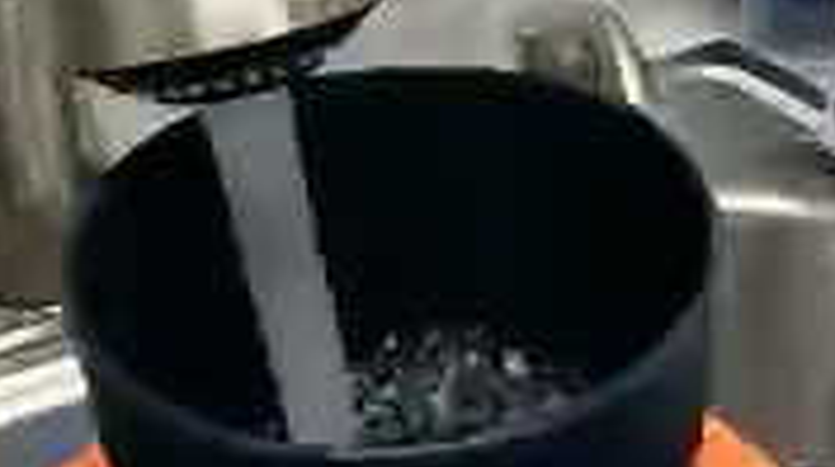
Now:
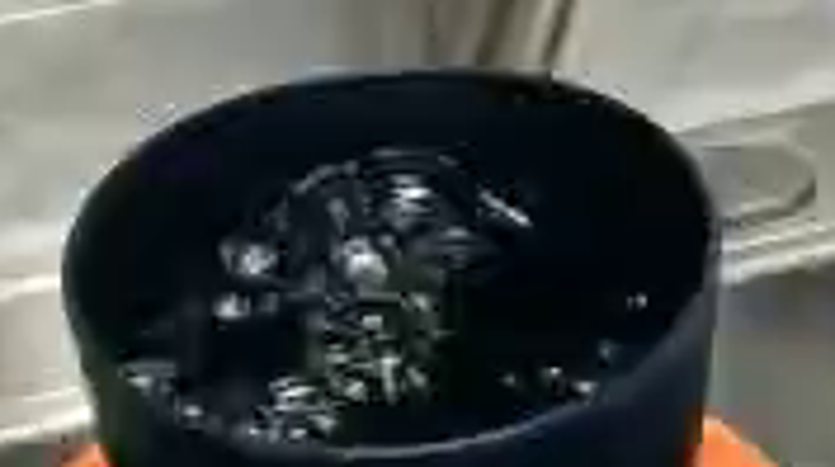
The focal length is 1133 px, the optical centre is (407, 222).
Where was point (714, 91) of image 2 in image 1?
hidden
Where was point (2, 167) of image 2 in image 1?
out of view
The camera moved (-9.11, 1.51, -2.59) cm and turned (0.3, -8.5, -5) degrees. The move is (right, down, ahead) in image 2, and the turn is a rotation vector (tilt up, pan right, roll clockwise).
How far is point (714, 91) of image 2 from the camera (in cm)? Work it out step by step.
Match in image 1: hidden, so can't triangulate
Estimated depth ≈ 51.2 cm
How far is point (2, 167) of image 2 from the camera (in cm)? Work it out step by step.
Match in image 1: out of view, so can't triangulate
Estimated depth ≈ 45.2 cm
